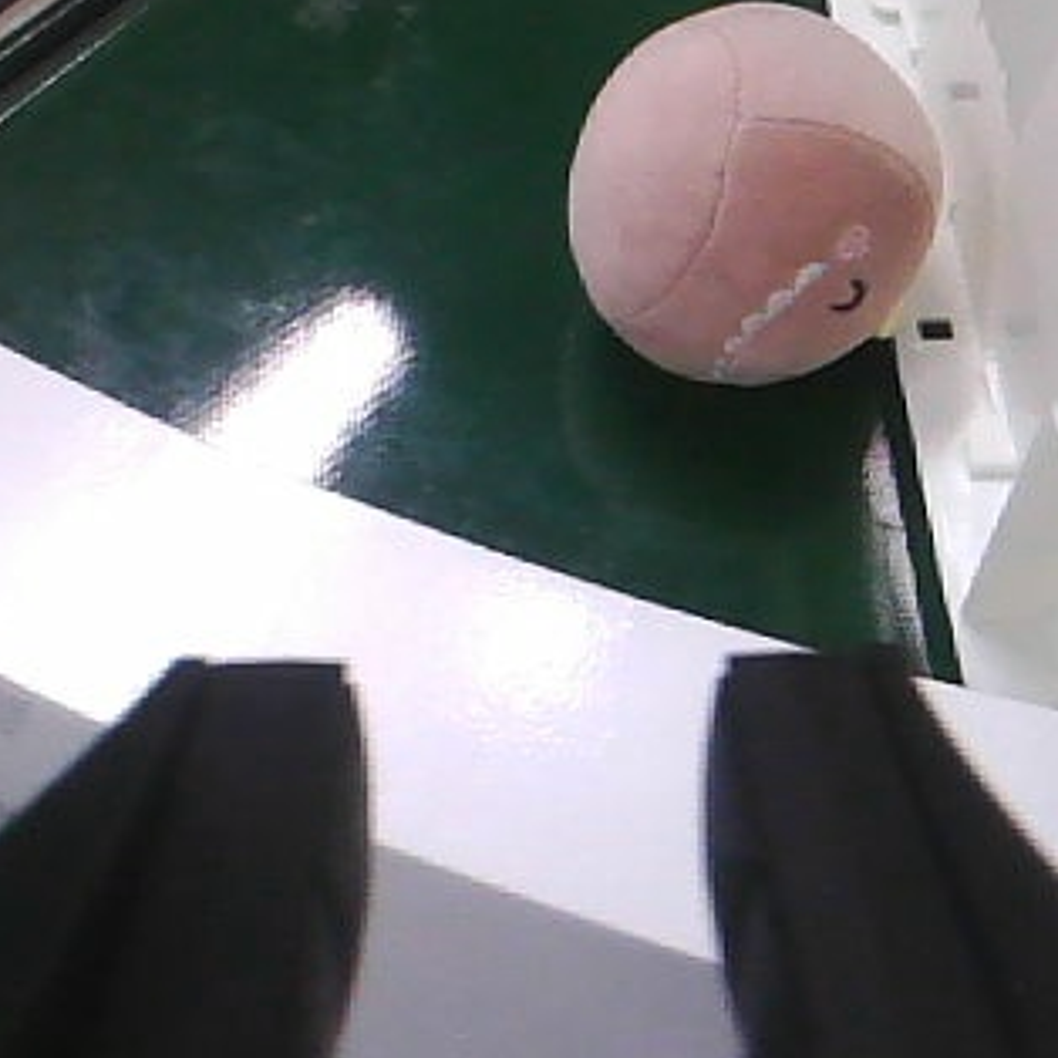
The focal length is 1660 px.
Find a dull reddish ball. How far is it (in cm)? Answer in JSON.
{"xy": [756, 197], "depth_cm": 32.8}
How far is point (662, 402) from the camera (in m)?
0.375
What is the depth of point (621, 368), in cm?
38.1
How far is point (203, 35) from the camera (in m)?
0.460
